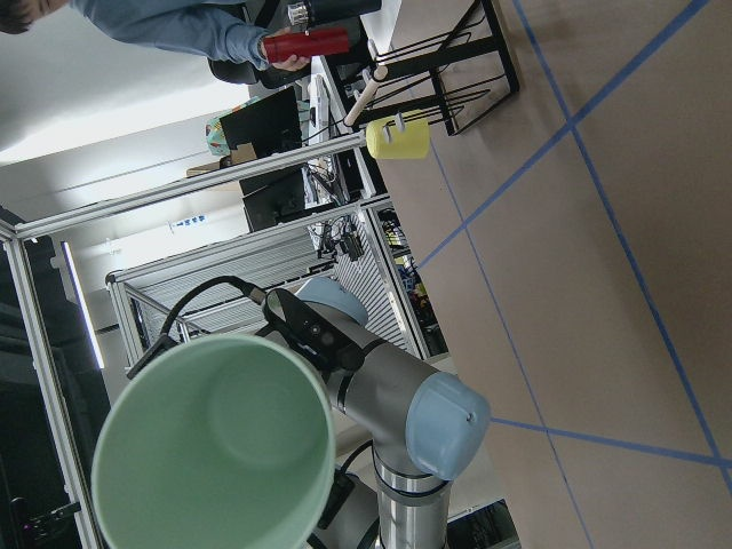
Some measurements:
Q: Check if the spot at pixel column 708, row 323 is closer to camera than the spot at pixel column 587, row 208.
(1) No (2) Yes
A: (2)
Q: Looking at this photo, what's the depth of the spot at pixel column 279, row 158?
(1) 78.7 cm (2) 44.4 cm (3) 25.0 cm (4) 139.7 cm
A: (4)
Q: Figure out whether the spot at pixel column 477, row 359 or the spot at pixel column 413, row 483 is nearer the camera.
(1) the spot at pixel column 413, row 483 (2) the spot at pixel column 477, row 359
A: (1)
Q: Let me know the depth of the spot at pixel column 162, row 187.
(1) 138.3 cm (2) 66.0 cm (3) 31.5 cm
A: (1)
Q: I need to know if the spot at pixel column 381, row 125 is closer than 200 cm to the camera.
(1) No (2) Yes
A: (2)
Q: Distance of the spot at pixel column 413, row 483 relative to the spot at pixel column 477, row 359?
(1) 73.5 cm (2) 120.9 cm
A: (1)
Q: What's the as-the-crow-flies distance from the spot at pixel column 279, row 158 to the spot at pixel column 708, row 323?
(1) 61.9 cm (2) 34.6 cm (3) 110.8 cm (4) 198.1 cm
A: (3)
